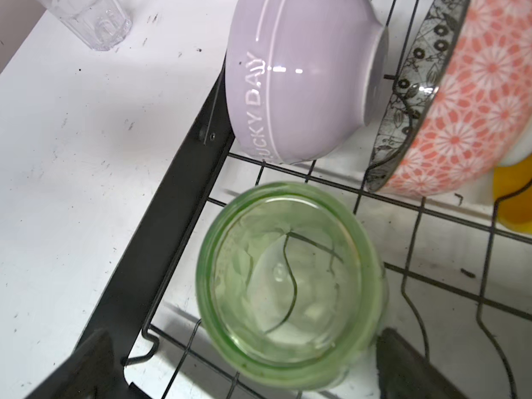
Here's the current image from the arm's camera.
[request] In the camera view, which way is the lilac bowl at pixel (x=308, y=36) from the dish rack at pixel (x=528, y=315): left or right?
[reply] left
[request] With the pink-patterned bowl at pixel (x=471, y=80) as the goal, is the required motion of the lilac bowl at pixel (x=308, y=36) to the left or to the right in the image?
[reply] right
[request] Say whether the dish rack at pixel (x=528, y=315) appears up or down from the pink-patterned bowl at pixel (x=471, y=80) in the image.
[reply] down
